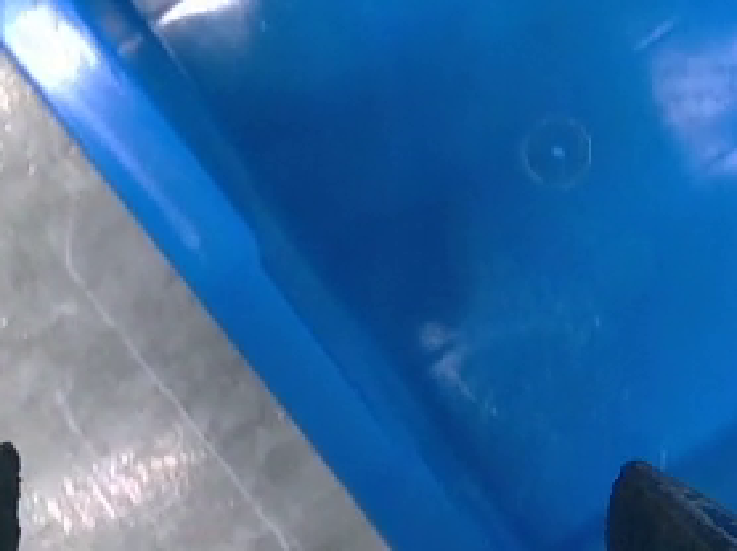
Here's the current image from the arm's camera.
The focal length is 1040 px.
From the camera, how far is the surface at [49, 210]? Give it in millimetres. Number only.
239
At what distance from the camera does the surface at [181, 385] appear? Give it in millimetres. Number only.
250
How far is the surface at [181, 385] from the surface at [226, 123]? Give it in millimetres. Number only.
63
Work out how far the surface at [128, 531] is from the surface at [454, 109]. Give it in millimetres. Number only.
130
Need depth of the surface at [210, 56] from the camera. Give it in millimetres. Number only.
236
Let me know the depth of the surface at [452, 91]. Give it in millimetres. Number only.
246
